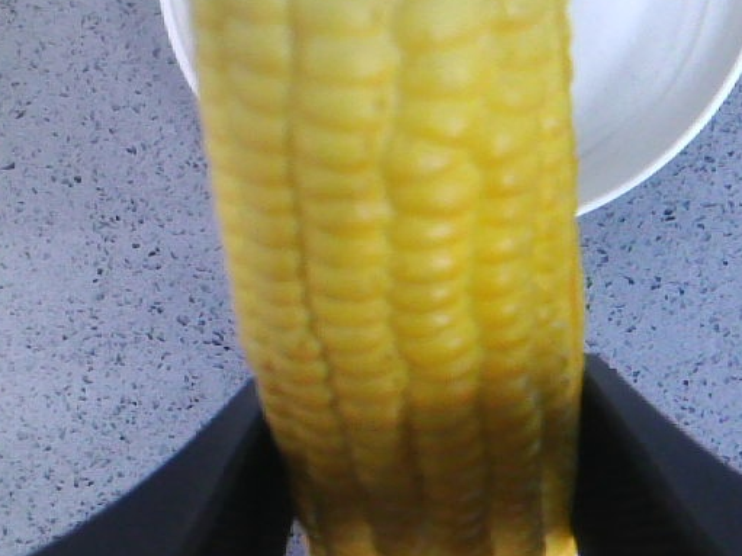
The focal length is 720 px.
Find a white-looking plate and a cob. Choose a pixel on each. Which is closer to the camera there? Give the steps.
White-looking plate: pixel (699, 83), depth ≈ 22.7 cm
Cob: pixel (402, 230), depth ≈ 7.6 cm
Compare the depths: 7.6 < 22.7
Answer: cob
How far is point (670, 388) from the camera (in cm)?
23.9
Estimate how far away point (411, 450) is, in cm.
8.8
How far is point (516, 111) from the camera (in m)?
0.07
